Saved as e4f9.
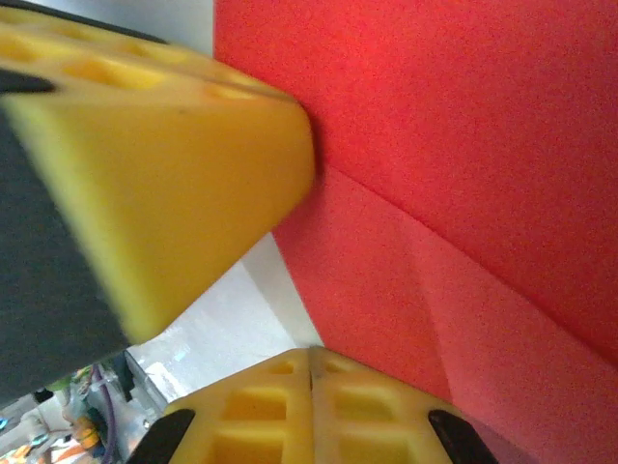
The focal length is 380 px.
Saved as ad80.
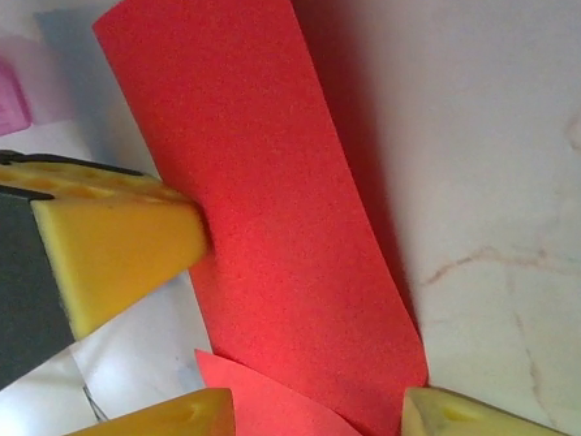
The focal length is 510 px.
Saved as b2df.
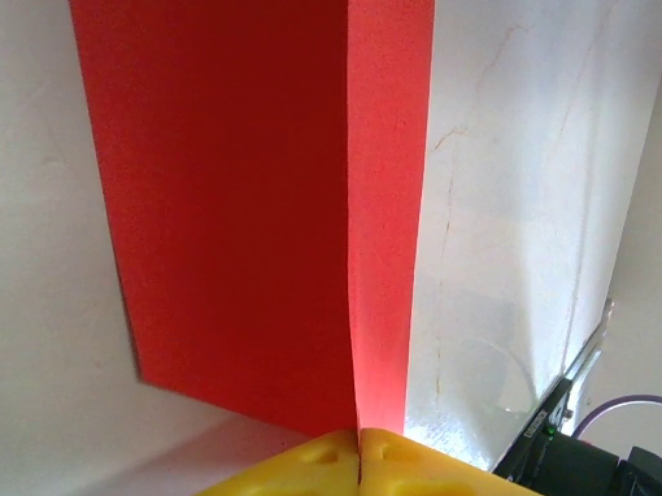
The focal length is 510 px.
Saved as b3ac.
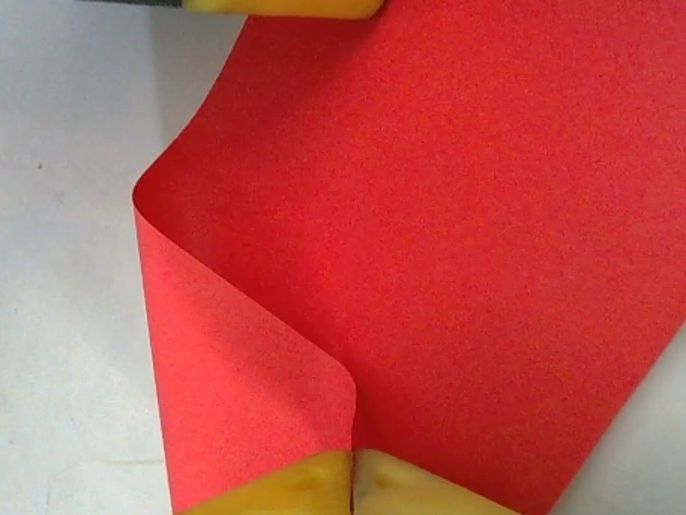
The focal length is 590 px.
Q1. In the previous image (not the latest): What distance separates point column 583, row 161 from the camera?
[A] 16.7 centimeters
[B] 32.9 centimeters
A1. B

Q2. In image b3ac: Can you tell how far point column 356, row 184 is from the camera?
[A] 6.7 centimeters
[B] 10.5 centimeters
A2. B

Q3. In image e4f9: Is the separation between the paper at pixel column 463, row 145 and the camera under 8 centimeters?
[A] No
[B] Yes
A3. B

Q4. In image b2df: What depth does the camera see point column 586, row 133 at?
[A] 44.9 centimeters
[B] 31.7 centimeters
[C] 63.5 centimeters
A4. B

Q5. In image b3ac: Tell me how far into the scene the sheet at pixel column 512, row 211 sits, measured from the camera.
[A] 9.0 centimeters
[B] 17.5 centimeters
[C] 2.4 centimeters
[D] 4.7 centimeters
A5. A

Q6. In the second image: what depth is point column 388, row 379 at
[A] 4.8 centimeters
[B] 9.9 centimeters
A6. B

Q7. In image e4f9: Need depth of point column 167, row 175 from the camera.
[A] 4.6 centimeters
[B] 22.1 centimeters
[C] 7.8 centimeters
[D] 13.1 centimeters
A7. A

